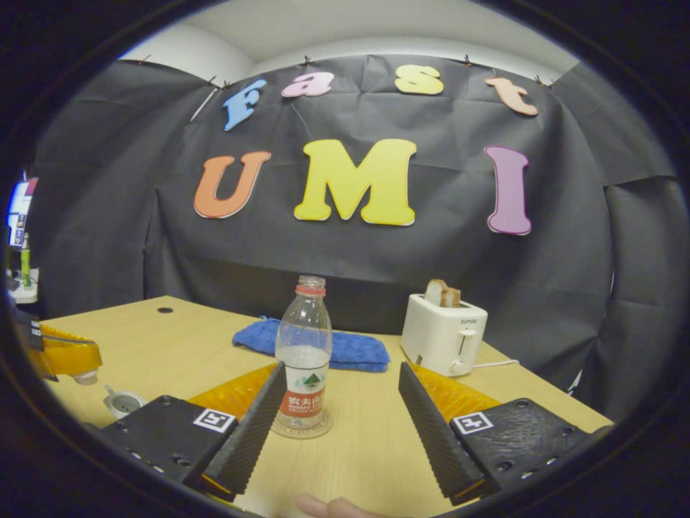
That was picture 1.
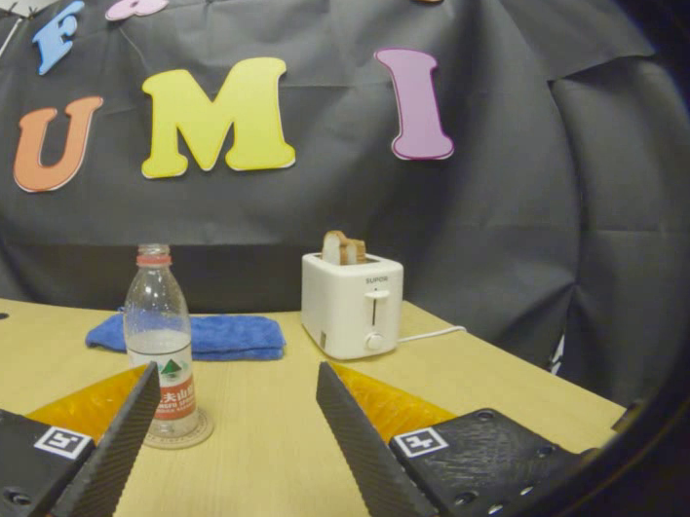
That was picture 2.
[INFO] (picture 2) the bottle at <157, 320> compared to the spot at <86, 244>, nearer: The bottle at <157, 320>.
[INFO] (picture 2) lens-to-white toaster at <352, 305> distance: 17 in.
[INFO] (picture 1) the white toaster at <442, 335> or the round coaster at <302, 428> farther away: The white toaster.
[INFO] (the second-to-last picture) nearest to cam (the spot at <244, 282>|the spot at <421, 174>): The spot at <421, 174>.
